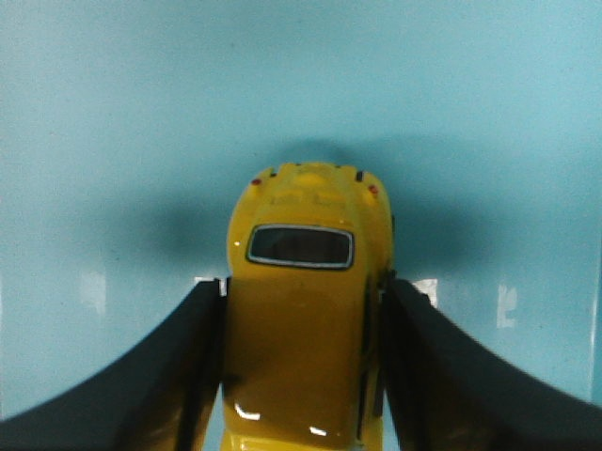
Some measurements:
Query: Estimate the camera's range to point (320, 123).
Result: 6.6 in
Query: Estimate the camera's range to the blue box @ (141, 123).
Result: 6.7 in
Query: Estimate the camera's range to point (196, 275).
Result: 6.8 in
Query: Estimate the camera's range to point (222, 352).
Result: 4.4 in
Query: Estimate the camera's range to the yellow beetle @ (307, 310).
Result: 4.3 in
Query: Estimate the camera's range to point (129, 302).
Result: 6.9 in
